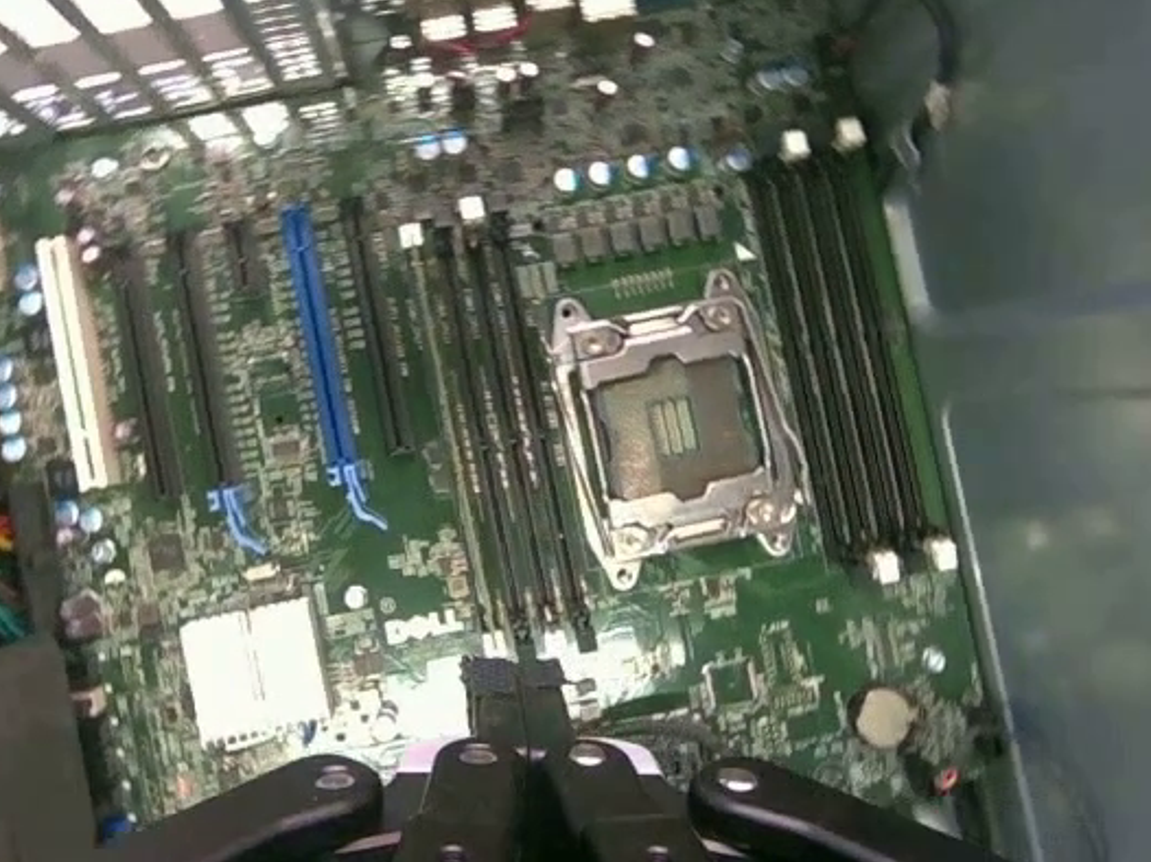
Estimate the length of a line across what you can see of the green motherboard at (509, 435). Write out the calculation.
Actual size ≈ 30.3 cm
Opposite edges: (57, 535), (907, 348)
Size in pixels = √((907 − 57)² + (535 − 348)²) = 870 px
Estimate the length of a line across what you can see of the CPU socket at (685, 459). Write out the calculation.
Actual size ≈ 8.2 cm
Opposite edges: (653, 312), (704, 543)
Size in pixels = √((704 − 653)² + (543 − 312)²) = 237 px
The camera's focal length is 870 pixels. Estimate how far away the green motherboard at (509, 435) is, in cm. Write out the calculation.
Distance from the camera = focal length × actual size / size in pixels = 870 × 30.3 / 870 = 30.3 cm
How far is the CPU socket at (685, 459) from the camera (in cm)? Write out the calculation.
Distance from the camera = focal length × actual size / size in pixels = 870 × 8.2 / 237 = 30.1 cm
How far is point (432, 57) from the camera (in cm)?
30.6
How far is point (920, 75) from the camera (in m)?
0.272
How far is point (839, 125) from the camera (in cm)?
29.6
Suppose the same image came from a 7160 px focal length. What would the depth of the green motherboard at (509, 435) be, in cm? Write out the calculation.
Distance from the camera = focal length × actual size / size in pixels = 7160 × 30.3 / 870 = 249.4 cm
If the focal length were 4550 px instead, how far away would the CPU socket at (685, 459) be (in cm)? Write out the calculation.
Distance from the camera = focal length × actual size / size in pixels = 4550 × 8.2 / 237 = 157.4 cm
